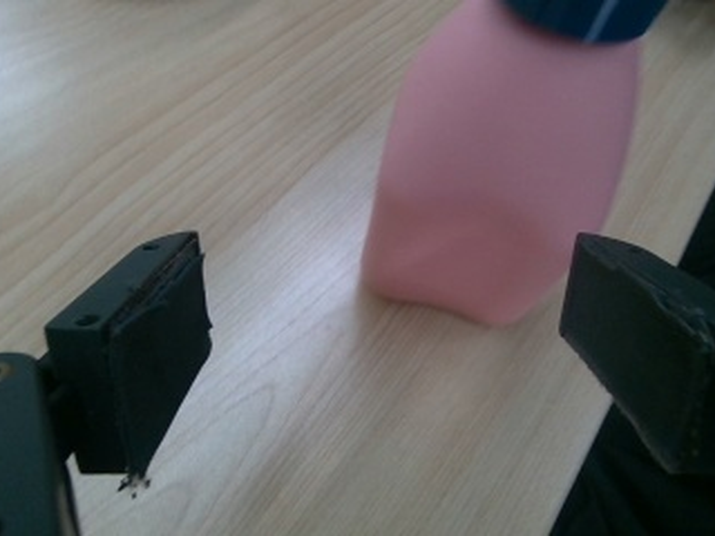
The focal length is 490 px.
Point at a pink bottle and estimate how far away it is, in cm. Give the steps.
Location: (501, 188)
Opposite edges: (394, 115), (620, 173)
Apparent size = √((620 - 394)² + (173 - 115)²) = 233 px
Physical size ≈ 6.3 cm
Depth = focal length × physical size / apparent size = 490 × 6.3 / 233 = 13.2 cm
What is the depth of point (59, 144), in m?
0.215
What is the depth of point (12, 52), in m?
0.241
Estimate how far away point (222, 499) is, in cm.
15.2
